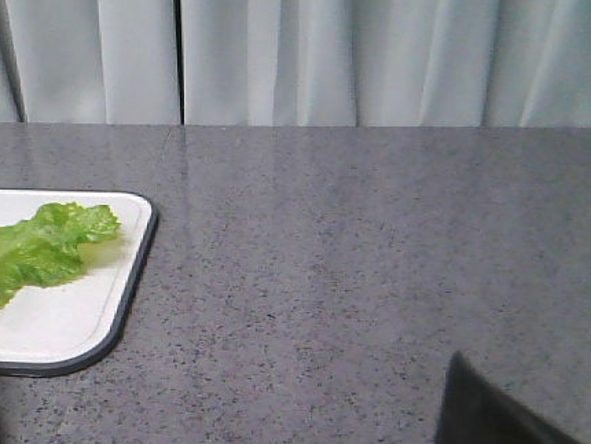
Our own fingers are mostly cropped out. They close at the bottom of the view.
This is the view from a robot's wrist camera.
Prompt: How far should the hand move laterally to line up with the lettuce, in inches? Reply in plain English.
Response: Something like 5.3 in to the left.

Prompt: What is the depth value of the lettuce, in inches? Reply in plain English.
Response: Roughly 20.7 in.

